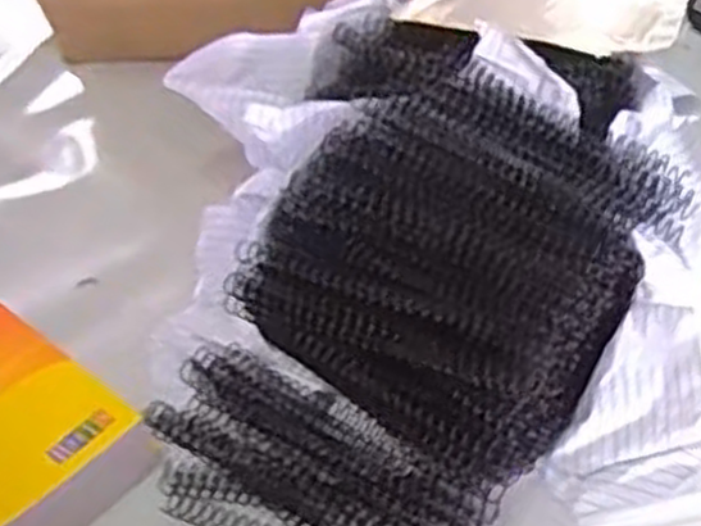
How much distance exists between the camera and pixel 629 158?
511 millimetres

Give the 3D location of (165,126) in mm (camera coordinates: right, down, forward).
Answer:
(-107, -83, 646)

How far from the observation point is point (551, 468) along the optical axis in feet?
1.475

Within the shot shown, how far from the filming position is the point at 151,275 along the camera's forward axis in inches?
23.49

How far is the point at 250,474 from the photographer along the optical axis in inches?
19.05

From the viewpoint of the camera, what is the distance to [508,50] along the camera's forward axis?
54.6cm

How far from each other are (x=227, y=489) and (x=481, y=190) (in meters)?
0.190

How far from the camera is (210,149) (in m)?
0.616

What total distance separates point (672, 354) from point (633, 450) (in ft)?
0.156

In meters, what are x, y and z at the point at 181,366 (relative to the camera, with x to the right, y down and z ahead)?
(-0.079, 0.051, 0.526)

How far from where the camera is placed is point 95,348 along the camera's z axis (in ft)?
1.888

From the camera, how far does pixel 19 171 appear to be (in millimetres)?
694

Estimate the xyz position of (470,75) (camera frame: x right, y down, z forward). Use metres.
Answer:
(0.067, -0.102, 0.542)

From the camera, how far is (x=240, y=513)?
0.478m
